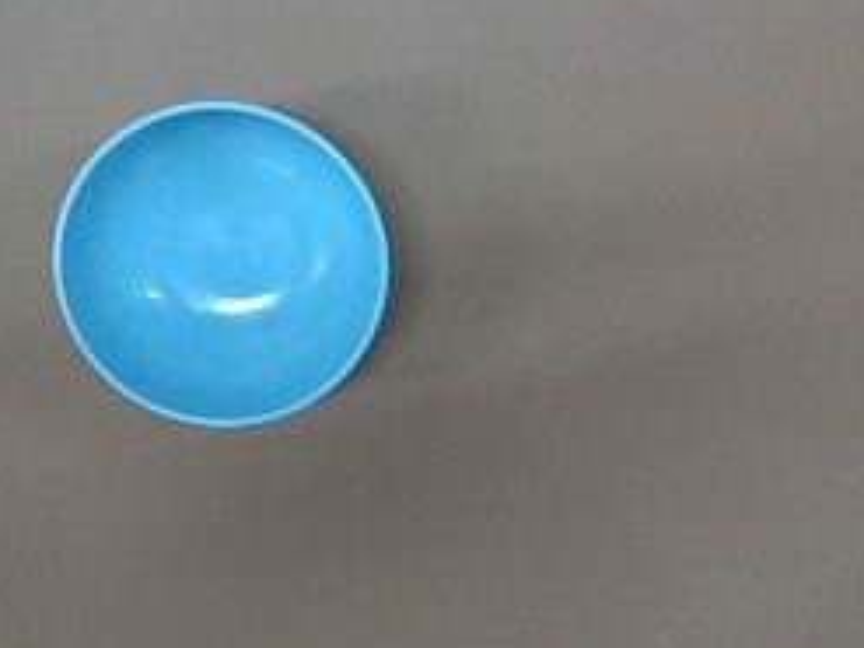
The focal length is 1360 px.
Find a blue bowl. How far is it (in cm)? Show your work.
Position in the image: (225, 257)
Endpoints: (54, 264), (386, 264)
Apparent span = 386 - 54 = 332 px
True span ≈ 13.6 cm
Distance = focal length · true span / apparent span = 1360 · 13.6 / 332 = 55.7 cm
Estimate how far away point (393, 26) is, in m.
0.59
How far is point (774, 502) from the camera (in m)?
0.63
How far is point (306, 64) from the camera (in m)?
0.59
